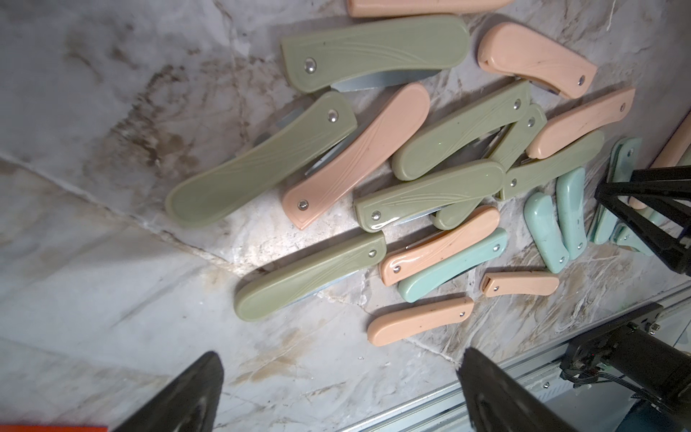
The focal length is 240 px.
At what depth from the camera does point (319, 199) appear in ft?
0.434

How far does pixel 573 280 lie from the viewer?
27.5 cm

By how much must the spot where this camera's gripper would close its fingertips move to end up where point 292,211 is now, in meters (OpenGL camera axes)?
(-0.026, 0.057, -0.036)

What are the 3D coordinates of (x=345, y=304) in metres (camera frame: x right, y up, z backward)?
(0.003, -0.054, -0.176)

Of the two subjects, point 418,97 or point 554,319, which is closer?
point 418,97

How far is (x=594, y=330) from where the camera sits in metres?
0.334

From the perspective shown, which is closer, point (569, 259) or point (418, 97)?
point (418, 97)

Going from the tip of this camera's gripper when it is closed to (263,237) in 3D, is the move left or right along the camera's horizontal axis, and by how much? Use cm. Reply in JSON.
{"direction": "left", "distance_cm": 4.4}

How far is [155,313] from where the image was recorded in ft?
0.437

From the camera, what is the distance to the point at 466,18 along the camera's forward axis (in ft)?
0.438

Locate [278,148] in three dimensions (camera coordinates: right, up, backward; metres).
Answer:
(-0.030, 0.034, -0.117)

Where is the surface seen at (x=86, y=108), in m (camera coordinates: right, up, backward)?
(-0.102, 0.044, -0.097)

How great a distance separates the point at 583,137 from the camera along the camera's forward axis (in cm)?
18.4

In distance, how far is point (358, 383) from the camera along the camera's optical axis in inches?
8.33

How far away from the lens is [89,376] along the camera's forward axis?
13.3 cm

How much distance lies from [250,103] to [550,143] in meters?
0.201

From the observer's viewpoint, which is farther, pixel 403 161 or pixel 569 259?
pixel 569 259

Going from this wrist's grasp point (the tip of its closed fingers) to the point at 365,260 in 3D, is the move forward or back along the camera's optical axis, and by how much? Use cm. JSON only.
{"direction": "forward", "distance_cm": 6.2}

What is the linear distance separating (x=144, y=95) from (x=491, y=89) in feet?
0.617

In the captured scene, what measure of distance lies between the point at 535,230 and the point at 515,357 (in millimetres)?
175

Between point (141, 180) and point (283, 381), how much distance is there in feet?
0.508

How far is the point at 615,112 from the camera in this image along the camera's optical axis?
18.7cm

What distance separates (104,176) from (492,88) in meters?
0.214

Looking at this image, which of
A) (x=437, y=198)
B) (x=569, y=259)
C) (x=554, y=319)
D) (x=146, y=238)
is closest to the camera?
(x=146, y=238)

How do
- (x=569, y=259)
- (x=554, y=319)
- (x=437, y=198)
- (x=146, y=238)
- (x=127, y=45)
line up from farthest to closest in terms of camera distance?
(x=554, y=319) → (x=569, y=259) → (x=437, y=198) → (x=146, y=238) → (x=127, y=45)

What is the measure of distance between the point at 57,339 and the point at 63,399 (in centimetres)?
3.9

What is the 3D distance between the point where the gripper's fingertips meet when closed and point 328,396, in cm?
13.9
